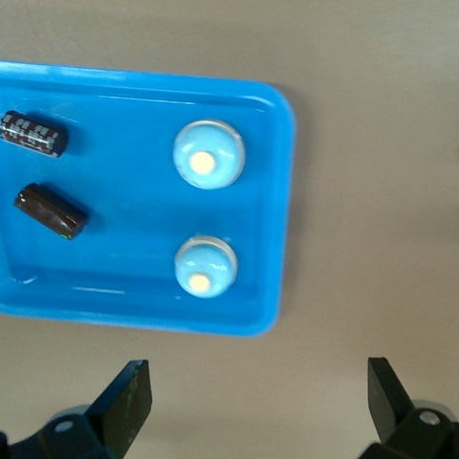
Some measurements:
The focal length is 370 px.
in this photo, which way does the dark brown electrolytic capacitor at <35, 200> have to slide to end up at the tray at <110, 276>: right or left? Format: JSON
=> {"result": "right"}
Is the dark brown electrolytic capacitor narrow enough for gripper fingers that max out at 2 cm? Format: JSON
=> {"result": false}
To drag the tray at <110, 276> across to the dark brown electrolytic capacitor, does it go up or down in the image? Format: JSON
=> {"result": "up"}
